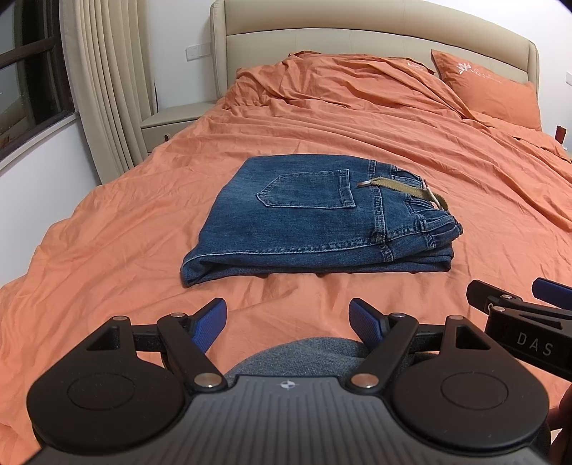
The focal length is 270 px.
Input: Does the surface at <285, 259> or the surface at <481, 129> sit farther from the camera?
Output: The surface at <481, 129> is farther.
Input: Who's farther from the camera here, the surface at <187, 355> or the surface at <236, 139>?
Output: The surface at <236, 139> is further away.
Input: Between the surface at <152, 319> and the surface at <285, 259>, what's the distance? [cm] Round it.
Output: My estimate is 16 centimeters.
